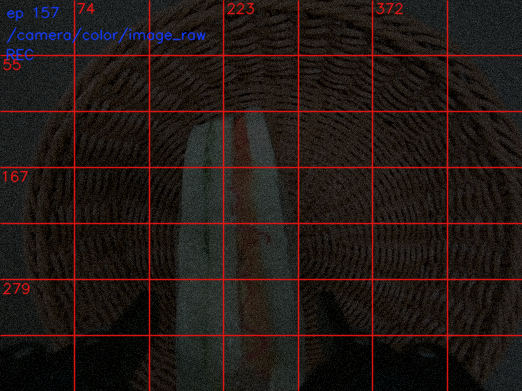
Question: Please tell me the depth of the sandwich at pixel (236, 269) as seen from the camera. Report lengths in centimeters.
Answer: 13.2 centimeters.

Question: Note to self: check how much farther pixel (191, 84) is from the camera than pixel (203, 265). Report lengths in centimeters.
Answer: 6.2 centimeters.

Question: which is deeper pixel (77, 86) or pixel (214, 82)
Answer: Pixel (214, 82).

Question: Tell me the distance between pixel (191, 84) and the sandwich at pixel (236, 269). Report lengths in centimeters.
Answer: 12.5 centimeters.

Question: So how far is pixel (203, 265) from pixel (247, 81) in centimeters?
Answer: 12.6 centimeters.

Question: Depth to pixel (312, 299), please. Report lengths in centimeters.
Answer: 22.7 centimeters.

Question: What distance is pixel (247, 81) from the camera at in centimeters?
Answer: 20.4 centimeters.

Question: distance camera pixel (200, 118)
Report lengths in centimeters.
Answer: 20.8 centimeters.

